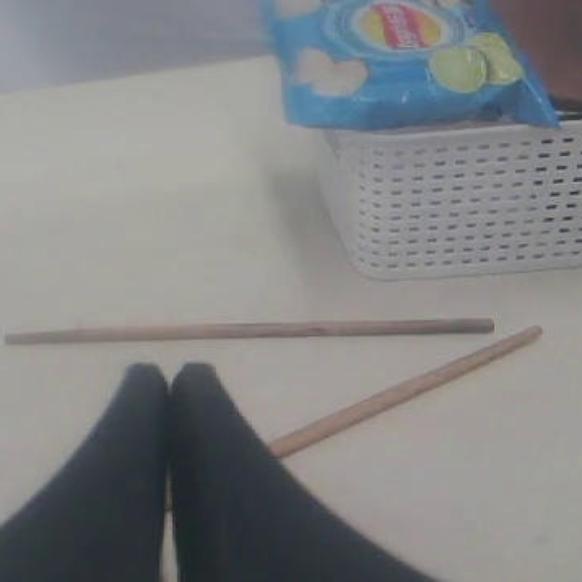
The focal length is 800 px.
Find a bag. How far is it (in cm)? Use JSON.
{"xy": [397, 51], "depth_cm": 39.0}
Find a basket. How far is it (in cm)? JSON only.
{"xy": [503, 195], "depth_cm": 39.8}
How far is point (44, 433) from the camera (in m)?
0.36
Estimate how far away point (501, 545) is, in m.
0.30
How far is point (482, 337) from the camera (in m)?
0.39
